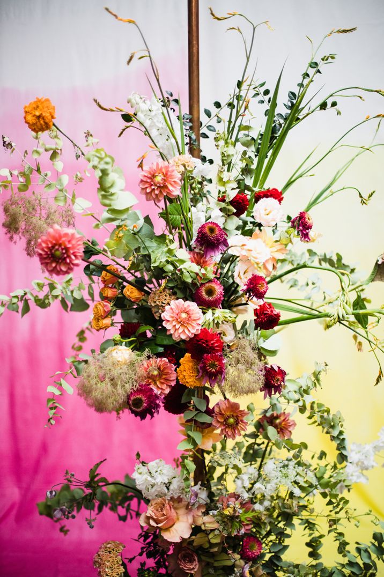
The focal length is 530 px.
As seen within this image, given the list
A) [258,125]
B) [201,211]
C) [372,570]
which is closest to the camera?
[201,211]

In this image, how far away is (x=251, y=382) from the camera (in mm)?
813

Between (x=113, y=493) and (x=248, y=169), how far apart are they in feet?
2.19

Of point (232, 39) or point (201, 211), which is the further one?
point (232, 39)

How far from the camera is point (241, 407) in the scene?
1.78m

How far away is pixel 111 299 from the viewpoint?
940 millimetres

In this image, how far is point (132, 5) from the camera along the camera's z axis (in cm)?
193

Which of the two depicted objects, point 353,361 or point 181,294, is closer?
point 181,294

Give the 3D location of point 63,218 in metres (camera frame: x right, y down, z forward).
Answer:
(-0.20, -0.11, 0.85)

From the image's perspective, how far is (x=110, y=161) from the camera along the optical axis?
0.75 m

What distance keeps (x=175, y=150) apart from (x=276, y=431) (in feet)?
1.88

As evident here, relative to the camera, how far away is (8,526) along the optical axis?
1784 mm

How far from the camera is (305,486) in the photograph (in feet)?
3.34

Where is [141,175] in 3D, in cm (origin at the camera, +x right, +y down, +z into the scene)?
(-8, -18, 84)

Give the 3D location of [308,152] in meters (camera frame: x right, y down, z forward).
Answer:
(0.42, -0.49, 1.91)

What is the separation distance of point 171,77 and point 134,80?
0.13m

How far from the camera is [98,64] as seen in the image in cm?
190

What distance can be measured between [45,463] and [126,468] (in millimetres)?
285

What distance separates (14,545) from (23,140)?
54.2 inches

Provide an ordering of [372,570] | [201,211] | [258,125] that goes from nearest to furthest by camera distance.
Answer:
[201,211] < [372,570] < [258,125]

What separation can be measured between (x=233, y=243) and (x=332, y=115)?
1.32 m

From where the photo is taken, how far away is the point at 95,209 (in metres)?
1.90

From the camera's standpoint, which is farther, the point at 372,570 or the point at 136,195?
the point at 136,195
